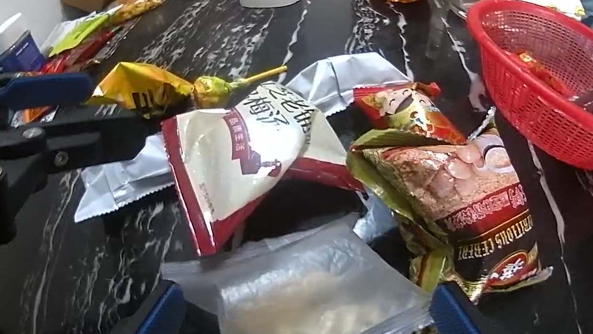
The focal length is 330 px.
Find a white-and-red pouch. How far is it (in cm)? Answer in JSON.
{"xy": [229, 158], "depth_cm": 13.6}
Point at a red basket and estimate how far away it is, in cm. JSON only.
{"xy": [568, 49], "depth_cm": 20.3}
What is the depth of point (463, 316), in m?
0.085
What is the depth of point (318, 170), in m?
0.148
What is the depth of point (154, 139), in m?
0.187
